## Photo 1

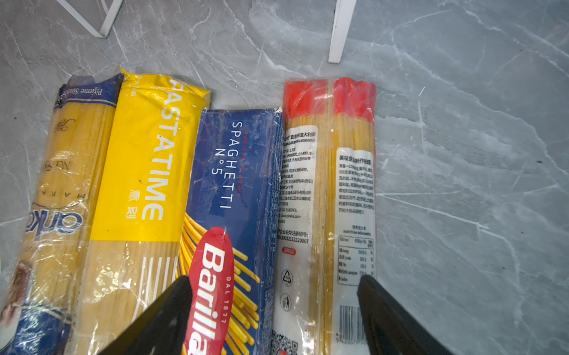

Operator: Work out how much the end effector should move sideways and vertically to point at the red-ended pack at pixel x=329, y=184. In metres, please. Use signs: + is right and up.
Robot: [0.042, 0.010]
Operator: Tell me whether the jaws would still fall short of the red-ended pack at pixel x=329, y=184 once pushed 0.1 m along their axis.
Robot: No.
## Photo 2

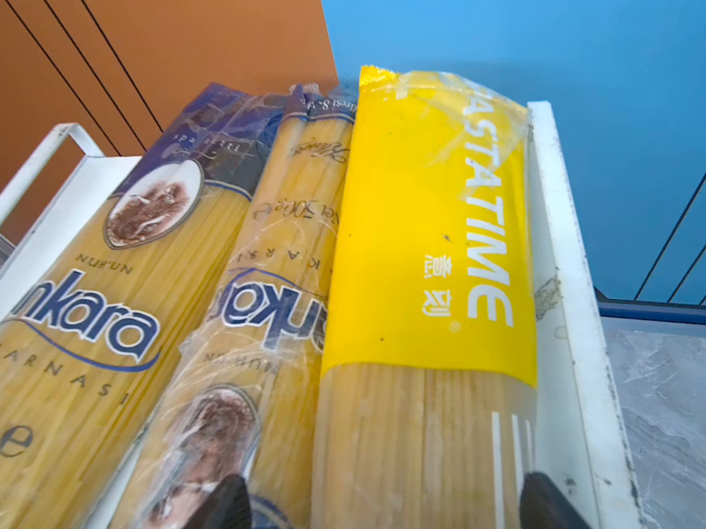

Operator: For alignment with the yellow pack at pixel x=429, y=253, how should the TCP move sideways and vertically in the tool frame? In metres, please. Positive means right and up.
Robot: [0.015, 0.021]
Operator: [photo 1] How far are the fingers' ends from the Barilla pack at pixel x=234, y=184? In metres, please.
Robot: 0.078
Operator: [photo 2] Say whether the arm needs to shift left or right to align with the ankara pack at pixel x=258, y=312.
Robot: left
